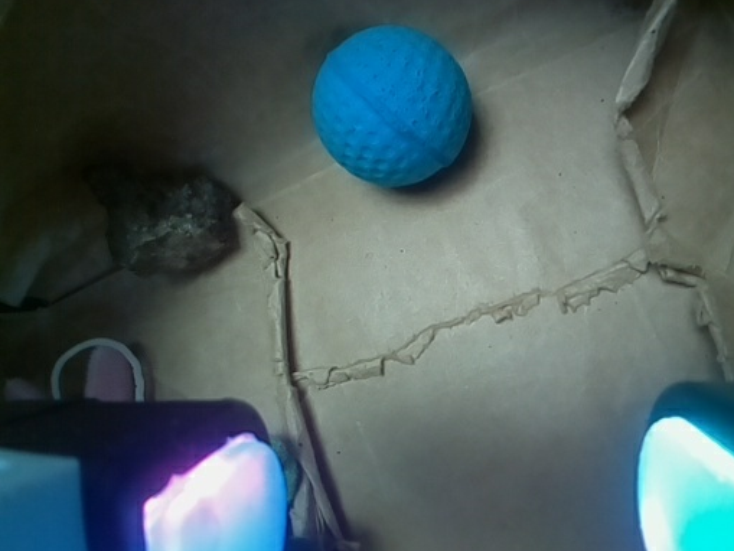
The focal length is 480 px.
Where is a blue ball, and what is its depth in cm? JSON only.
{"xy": [391, 93], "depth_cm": 11.1}
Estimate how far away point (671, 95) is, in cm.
12.2
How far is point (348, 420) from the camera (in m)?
0.131
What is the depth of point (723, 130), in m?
0.121
